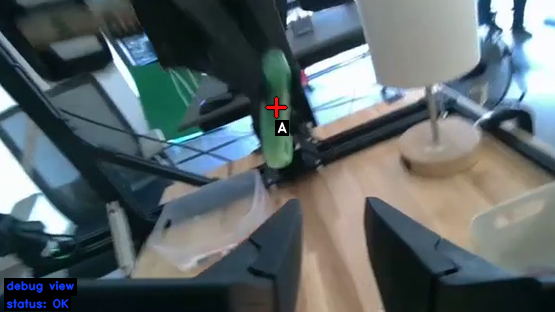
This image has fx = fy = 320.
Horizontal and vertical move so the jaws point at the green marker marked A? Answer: left 24 mm, up 28 mm
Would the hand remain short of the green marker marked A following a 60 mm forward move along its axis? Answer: no
